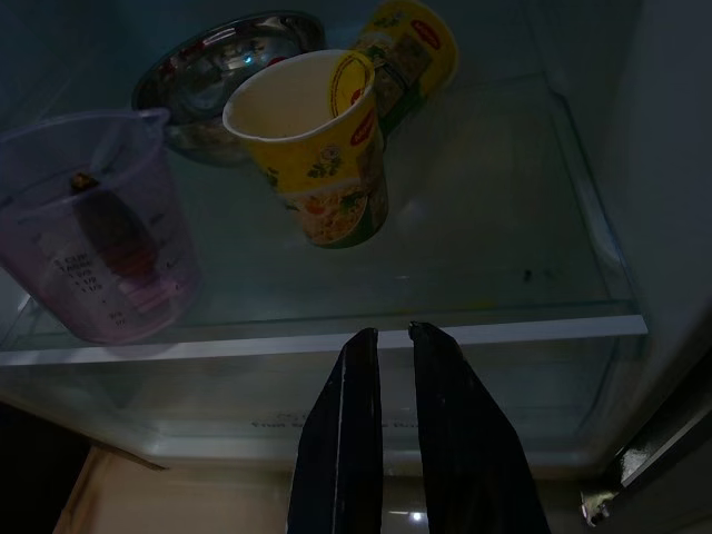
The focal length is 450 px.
The distance from the camera to pixel column 607, row 300 is 234 mm.
From the camera's viewpoint, the closer of pixel column 164, row 446 and pixel column 214, row 50 is pixel column 214, row 50.
Pixel column 239, row 29 lies at roughly 418 mm from the camera.
From pixel column 239, row 29 to pixel column 300, row 461 it is 438 mm.
Measured from the camera, pixel column 176, row 71 is 403 mm away.
The depth of pixel column 300, row 461 is 74 mm.
Pixel column 576, row 324 lies at roughly 229 mm from the camera.
